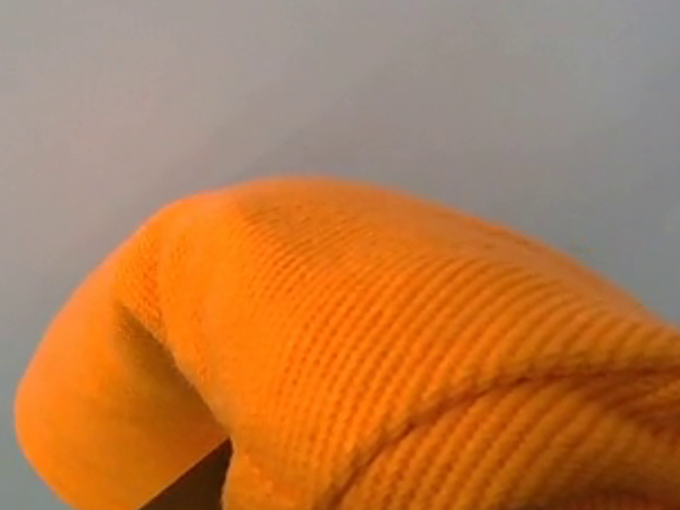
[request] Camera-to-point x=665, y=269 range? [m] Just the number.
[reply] 0.463
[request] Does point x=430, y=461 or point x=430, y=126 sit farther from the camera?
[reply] point x=430, y=126
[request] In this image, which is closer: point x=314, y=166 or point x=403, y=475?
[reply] point x=403, y=475
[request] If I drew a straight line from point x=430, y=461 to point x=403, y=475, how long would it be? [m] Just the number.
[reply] 0.002
